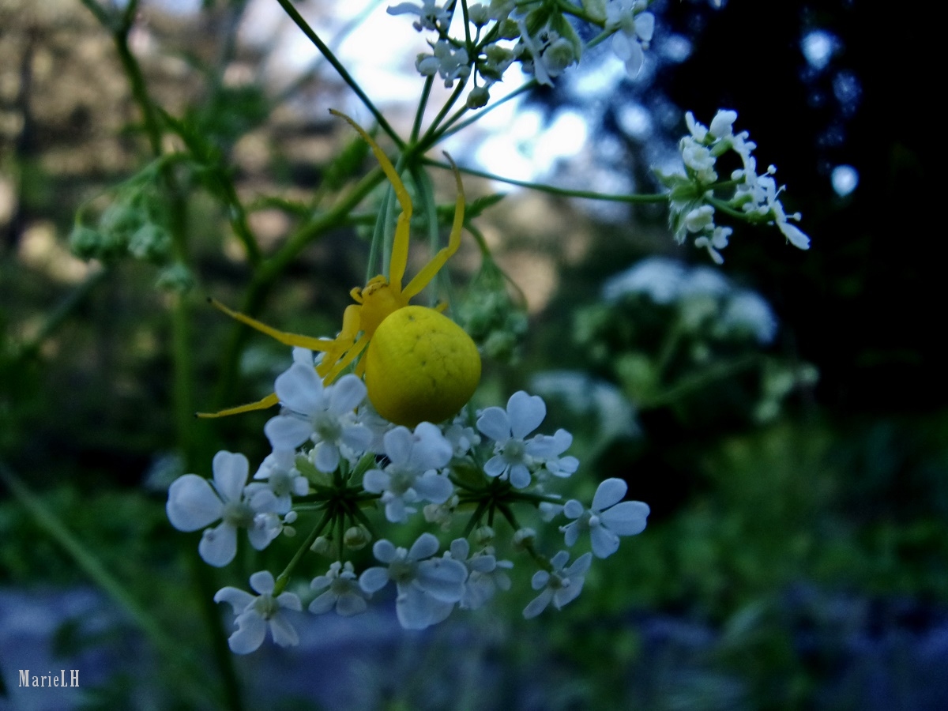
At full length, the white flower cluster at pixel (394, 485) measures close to 1 inch.
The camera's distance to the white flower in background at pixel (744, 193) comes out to 3 inches.
